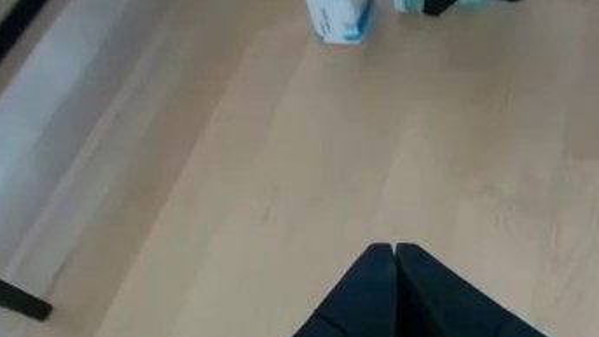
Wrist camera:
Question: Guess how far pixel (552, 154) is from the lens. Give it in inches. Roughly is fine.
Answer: 12 inches

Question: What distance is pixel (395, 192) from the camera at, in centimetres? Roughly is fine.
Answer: 34 centimetres

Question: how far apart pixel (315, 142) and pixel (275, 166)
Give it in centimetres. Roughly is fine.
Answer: 3 centimetres

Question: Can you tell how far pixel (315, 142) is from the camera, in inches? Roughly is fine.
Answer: 15 inches

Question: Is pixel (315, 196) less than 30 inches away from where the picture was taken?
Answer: yes

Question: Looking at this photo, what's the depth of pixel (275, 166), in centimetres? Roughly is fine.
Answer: 37 centimetres

